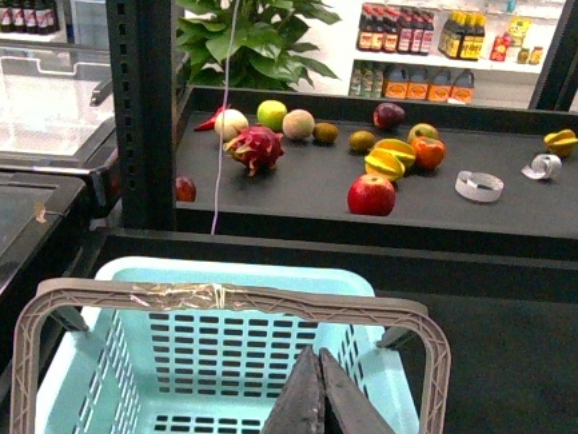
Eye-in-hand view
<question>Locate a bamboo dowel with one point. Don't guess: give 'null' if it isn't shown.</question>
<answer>null</answer>
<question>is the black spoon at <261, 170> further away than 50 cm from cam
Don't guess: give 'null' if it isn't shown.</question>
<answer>null</answer>
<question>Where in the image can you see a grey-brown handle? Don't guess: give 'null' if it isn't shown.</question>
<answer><219, 297></answer>
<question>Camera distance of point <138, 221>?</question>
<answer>88.5 cm</answer>
